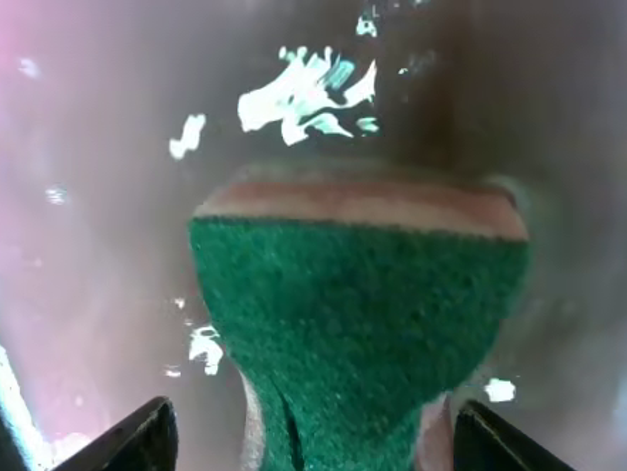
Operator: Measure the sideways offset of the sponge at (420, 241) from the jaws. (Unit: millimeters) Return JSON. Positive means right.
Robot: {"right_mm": 17}
